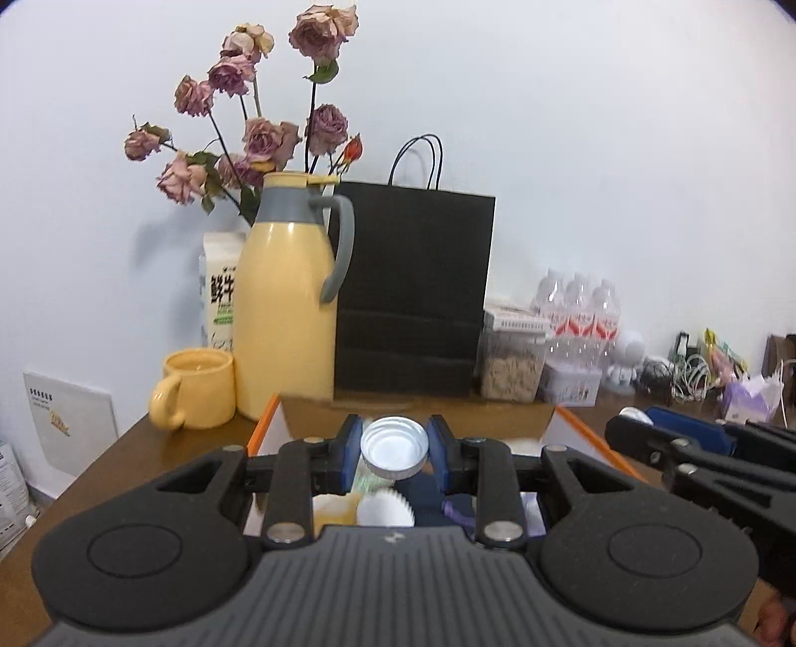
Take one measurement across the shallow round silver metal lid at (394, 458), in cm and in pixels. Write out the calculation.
Real span ≈ 2.4 cm
Endpoints: (393, 417), (396, 481)
Span in pixels = √((396 - 393)² + (481 - 417)²) = 64 px
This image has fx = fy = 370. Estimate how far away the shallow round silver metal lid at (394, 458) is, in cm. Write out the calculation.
Depth = focal length × real span / span in pixels = 370 × 2.4 / 64 = 13.9 cm
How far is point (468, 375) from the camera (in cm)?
59.6
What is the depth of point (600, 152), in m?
0.62
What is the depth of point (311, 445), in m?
0.10
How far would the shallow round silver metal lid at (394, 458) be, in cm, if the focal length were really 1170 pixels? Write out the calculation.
Depth = focal length × real span / span in pixels = 1170 × 2.4 / 64 = 43.9 cm
